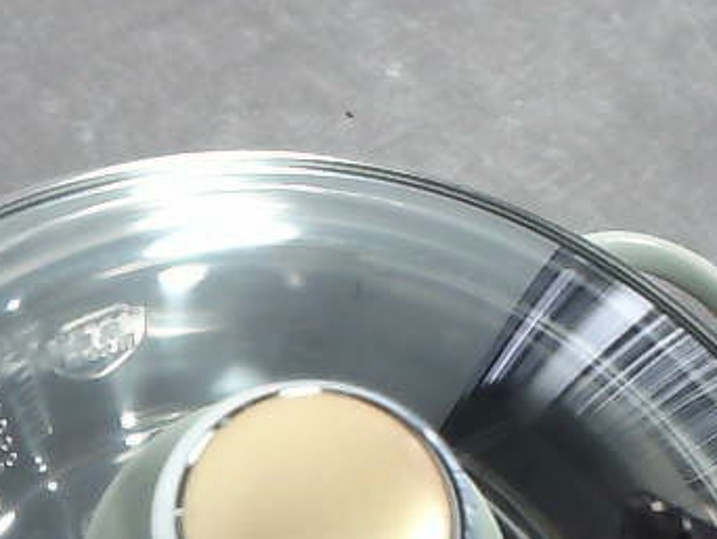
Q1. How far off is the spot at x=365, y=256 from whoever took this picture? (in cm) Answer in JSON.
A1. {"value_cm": 24.9}

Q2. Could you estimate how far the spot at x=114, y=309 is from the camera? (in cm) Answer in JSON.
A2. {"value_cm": 23.6}

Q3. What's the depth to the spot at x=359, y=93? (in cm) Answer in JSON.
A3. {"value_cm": 47.3}

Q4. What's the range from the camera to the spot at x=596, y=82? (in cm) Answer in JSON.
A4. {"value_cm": 50.2}

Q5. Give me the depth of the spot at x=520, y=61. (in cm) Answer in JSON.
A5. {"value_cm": 50.5}

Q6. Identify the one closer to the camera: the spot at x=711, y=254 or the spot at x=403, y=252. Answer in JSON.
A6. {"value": "spot at x=403, y=252"}

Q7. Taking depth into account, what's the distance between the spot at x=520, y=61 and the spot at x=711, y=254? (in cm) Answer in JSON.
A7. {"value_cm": 14.1}

